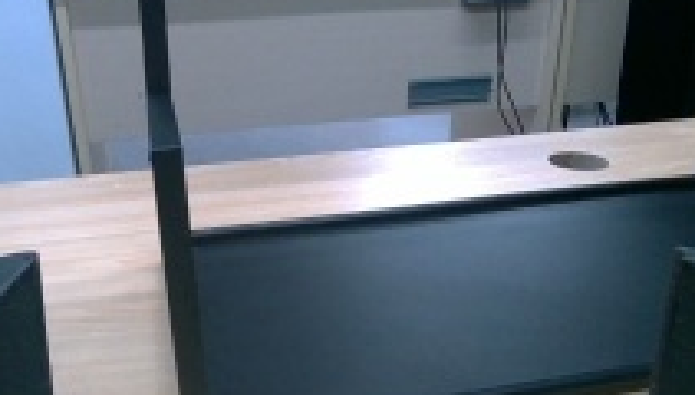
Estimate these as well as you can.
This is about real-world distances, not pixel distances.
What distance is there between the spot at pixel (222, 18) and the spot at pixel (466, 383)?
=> Close to 1.42 meters.
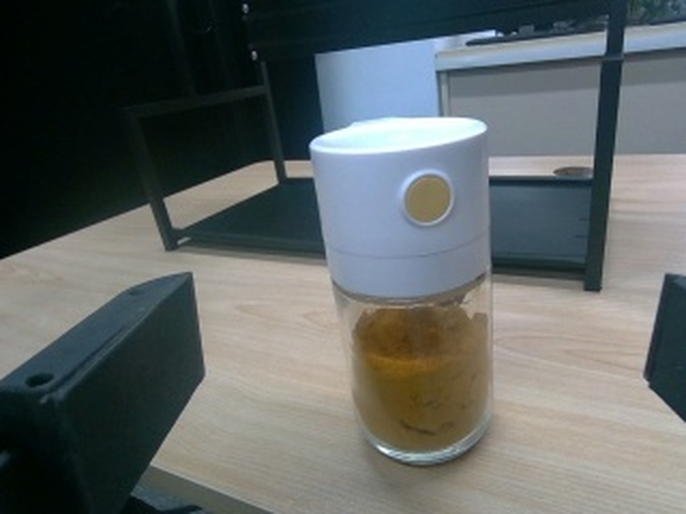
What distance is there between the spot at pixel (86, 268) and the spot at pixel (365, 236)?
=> Close to 0.42 meters.
